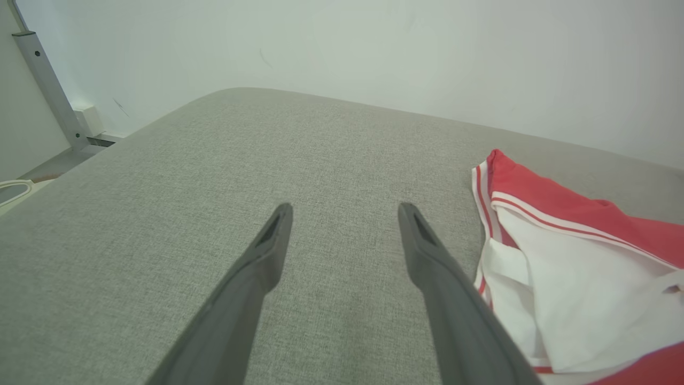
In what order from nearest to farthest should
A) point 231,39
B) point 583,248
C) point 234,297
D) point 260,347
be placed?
point 234,297 → point 260,347 → point 583,248 → point 231,39

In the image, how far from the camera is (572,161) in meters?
0.353

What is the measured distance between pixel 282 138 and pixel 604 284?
0.321 metres

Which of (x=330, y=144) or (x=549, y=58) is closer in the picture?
(x=330, y=144)

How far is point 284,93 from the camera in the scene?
45.7 centimetres

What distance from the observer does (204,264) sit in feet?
0.606

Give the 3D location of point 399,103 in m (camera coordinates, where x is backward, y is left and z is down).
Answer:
(-0.620, -0.137, -0.242)

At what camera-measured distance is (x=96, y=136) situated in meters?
0.761

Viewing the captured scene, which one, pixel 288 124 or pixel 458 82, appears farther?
pixel 458 82

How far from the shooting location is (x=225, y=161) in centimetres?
26.8

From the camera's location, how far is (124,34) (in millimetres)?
608

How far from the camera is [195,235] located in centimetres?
20.0

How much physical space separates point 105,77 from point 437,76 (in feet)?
2.889

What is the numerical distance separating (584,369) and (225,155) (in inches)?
13.00

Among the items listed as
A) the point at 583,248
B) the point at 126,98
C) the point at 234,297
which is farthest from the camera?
the point at 126,98

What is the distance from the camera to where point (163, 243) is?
0.194m

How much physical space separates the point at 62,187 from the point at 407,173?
34.4 cm

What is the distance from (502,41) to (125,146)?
0.680 metres

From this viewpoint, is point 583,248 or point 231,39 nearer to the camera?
point 583,248

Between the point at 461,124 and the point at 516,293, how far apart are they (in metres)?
0.318

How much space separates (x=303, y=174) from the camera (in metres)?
0.258

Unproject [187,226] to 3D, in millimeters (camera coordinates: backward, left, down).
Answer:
(-206, 124, 18)

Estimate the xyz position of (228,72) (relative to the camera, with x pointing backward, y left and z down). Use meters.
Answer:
(-0.632, 0.281, -0.326)
